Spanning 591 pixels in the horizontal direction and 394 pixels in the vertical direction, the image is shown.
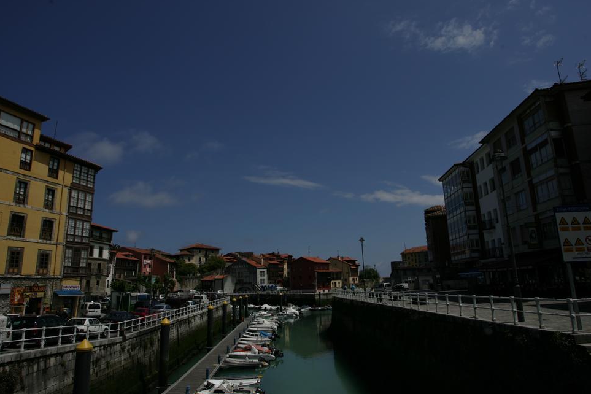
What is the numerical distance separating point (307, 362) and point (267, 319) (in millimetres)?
26979

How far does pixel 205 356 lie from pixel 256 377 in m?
8.68

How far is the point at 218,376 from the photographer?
86.6 ft

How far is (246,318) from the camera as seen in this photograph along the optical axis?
6248 cm

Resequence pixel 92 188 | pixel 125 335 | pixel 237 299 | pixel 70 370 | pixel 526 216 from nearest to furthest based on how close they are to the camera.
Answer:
pixel 70 370
pixel 125 335
pixel 526 216
pixel 92 188
pixel 237 299

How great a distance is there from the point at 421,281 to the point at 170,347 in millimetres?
44016

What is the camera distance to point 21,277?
102ft

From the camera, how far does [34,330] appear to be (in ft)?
56.2

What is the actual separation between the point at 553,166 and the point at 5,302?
155ft

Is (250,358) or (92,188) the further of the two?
(92,188)

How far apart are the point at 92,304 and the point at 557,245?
4456cm

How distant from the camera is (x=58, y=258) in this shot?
35074 mm

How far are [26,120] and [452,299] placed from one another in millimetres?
42073

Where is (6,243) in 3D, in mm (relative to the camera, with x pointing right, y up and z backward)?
(-24450, -3921, -30219)

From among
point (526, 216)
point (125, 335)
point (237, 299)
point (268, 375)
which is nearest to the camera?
point (125, 335)

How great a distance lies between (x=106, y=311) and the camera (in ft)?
136

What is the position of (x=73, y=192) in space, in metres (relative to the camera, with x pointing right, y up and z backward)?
(-24.18, 0.50, -38.94)

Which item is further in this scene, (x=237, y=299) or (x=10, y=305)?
(x=237, y=299)

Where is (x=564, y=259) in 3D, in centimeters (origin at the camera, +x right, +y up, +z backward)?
(1103, -256, -1485)

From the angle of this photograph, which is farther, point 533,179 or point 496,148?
point 496,148

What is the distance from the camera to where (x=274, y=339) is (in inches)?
1796

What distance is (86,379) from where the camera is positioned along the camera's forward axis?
13.3 metres

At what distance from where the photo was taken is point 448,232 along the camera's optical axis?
188 ft
